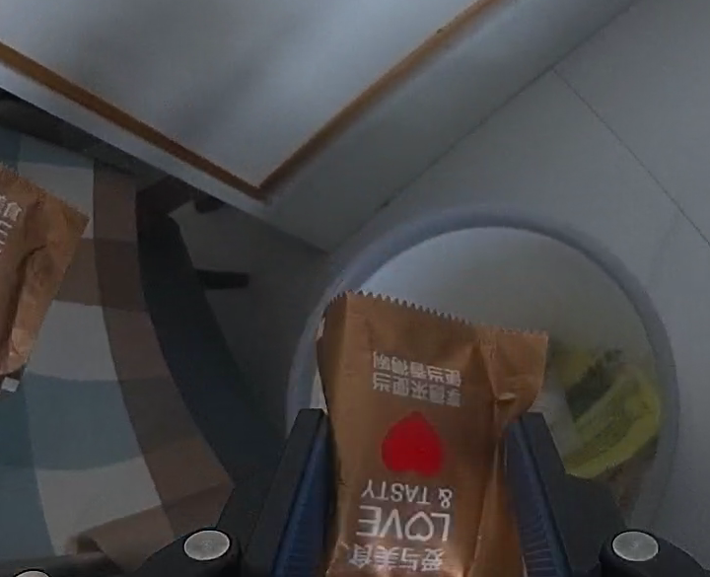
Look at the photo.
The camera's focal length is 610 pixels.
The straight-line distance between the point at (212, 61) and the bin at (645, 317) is 323 mm.
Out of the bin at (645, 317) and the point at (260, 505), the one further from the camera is the bin at (645, 317).
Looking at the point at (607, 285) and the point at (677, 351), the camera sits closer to the point at (607, 285).
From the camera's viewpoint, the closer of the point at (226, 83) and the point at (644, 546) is the point at (644, 546).
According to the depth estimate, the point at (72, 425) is 303 mm from the camera.
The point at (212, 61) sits 396 mm from the camera.
